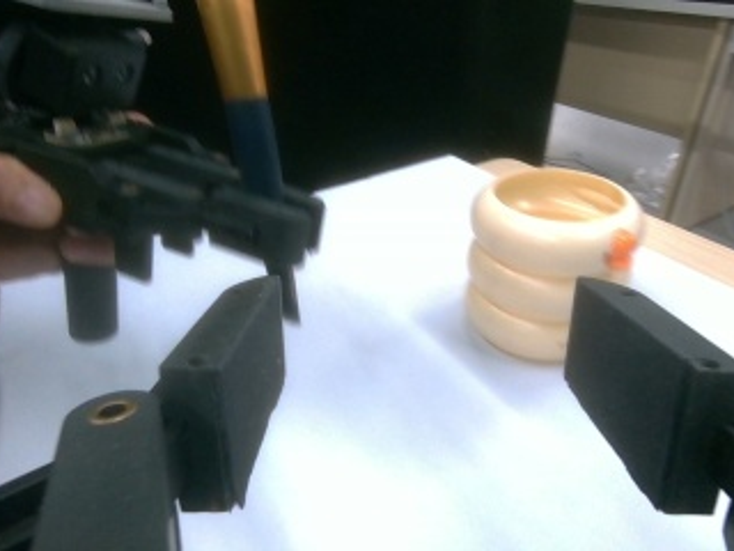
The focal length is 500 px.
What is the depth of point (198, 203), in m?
0.193
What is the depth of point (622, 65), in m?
1.669
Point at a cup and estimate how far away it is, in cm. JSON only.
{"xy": [544, 239], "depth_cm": 27.5}
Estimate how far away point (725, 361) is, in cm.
6.9
